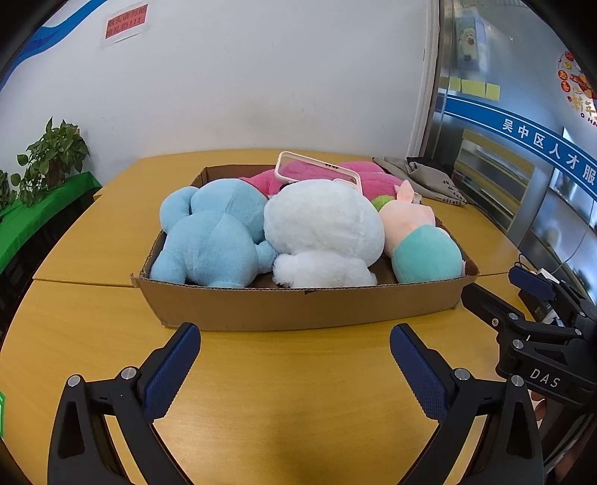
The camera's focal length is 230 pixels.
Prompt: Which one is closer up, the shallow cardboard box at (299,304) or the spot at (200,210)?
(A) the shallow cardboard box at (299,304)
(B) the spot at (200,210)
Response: A

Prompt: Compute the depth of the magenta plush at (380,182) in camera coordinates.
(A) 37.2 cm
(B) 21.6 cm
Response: A

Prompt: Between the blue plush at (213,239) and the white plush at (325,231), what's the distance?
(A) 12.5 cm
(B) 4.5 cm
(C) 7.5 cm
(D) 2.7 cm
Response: A

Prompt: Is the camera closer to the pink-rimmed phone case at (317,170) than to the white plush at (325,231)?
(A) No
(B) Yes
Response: A

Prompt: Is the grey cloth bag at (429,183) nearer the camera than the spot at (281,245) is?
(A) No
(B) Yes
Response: A

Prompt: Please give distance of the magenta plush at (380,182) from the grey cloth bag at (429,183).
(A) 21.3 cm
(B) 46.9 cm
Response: B

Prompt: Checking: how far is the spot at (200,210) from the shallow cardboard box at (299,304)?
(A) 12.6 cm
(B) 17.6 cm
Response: B

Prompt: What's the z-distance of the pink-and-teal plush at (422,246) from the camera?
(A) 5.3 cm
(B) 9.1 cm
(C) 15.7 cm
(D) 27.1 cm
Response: D

